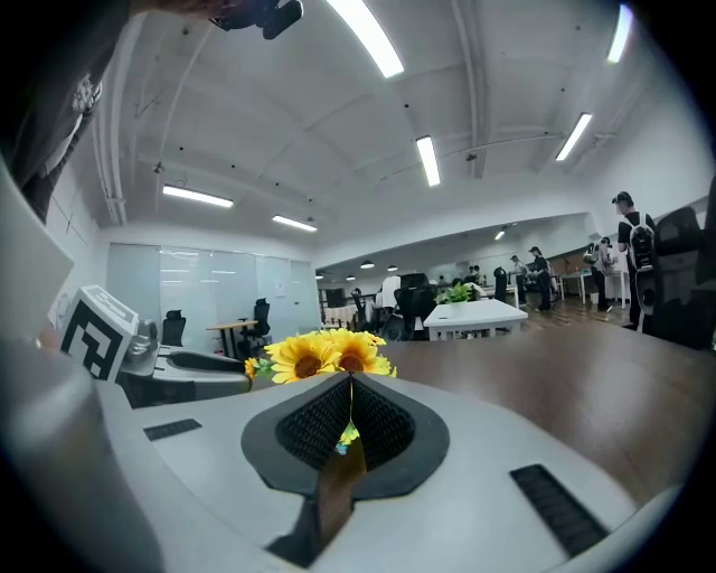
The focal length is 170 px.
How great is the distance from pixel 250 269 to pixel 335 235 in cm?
270.3

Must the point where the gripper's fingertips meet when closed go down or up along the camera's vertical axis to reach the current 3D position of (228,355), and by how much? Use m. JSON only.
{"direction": "down", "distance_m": 1.428}

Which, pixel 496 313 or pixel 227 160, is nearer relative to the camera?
pixel 496 313

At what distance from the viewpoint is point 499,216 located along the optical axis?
118.73 inches

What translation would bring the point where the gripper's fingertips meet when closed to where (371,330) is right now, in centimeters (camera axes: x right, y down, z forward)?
(28.1, 75.1, 294.1)

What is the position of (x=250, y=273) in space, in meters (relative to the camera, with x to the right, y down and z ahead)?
(-2.669, -0.336, 3.810)

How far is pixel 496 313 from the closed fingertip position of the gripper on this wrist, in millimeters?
1207

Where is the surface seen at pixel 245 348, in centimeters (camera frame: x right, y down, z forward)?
(-256.4, 141.7, 336.1)

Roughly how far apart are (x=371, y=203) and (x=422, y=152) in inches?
107.08

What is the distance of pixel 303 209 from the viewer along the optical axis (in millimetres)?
4208

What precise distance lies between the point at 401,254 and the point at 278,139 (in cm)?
448.4

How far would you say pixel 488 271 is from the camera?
4385mm

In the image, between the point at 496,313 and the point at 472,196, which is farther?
the point at 472,196

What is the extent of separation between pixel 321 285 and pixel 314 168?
3928 millimetres

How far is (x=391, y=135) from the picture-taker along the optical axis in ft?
7.763

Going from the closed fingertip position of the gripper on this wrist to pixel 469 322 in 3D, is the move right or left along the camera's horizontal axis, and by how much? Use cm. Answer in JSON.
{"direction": "right", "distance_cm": 67.6}

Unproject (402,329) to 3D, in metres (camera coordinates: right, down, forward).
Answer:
(0.617, 0.583, 2.236)

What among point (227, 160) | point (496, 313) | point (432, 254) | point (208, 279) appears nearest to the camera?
point (496, 313)

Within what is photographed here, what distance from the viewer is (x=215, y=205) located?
310.9 centimetres

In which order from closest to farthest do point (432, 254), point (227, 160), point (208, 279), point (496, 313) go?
point (496, 313)
point (227, 160)
point (208, 279)
point (432, 254)

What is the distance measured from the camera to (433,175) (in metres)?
2.403

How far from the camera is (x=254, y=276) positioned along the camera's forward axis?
3.890 m

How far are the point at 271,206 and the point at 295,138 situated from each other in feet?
6.903

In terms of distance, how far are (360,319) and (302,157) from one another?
3.313 meters

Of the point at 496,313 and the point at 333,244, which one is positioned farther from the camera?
the point at 333,244

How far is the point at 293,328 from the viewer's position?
4.582m

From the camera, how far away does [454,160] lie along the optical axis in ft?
9.147
